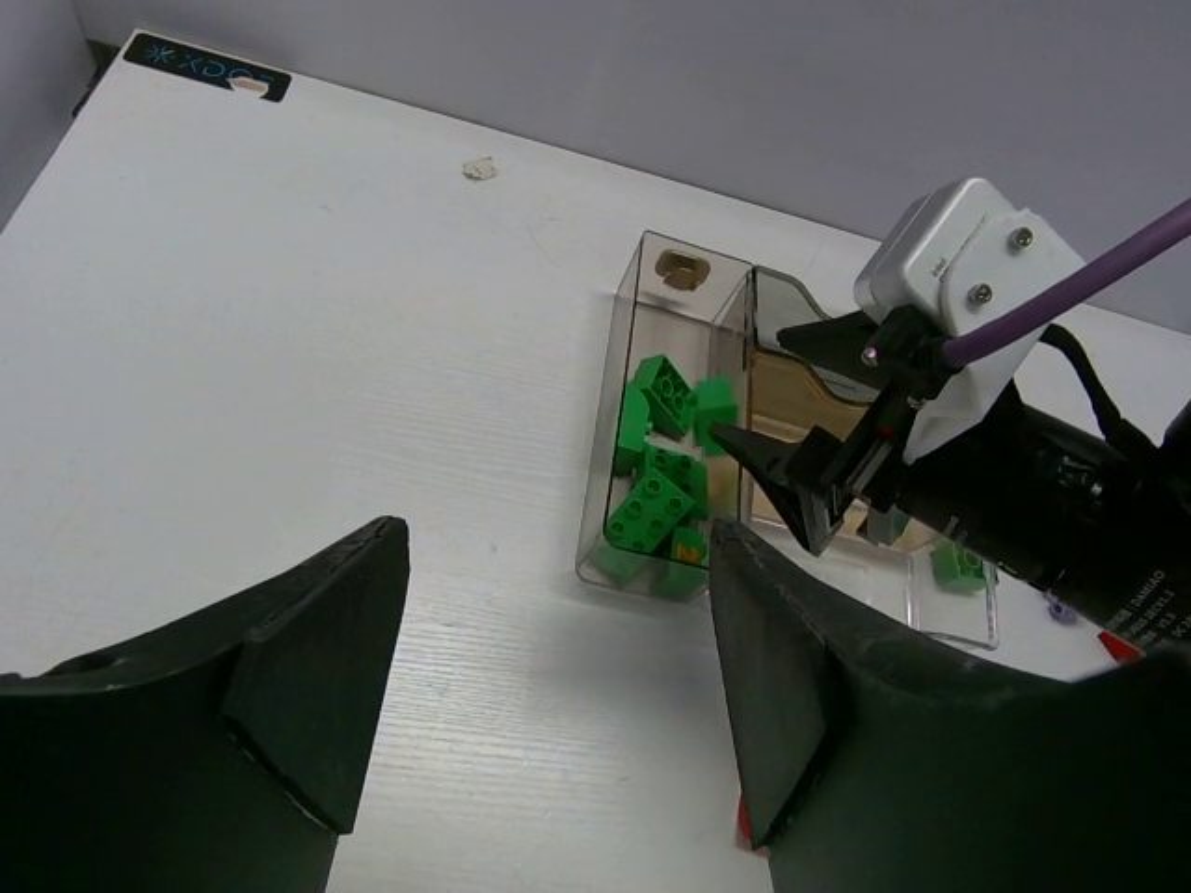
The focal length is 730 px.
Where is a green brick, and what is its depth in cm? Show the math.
Position in the image: (672, 400)
Edges: (648, 357), (684, 433)
Size in pixels = √((684 - 648)² + (433 - 357)²) = 84 px
Real size ≈ 5.7 cm
Distance from the camera = focal length · real size / size in pixels = 730 · 5.7 / 84 = 49.5 cm
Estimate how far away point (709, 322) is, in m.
0.55
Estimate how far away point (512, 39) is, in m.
0.53
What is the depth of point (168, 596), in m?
0.37
